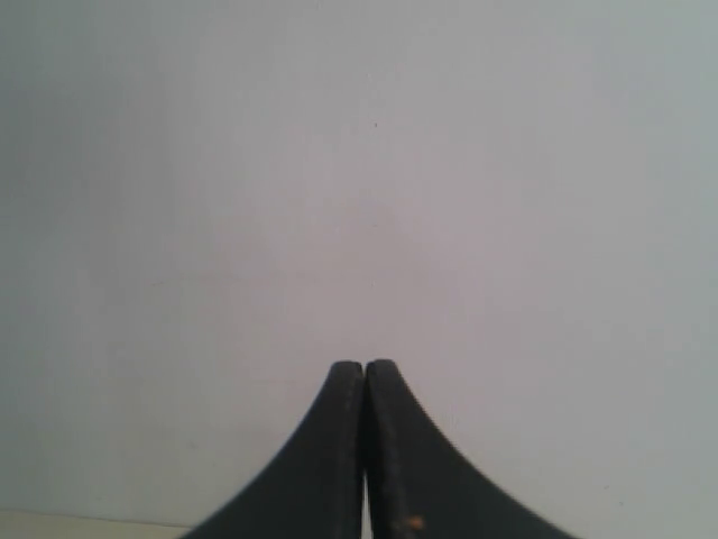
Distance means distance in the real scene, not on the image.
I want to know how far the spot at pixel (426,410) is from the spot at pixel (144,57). 0.522 m
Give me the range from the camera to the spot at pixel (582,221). 0.566 m
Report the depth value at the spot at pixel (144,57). 0.637 m
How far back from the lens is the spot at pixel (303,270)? 0.651 m
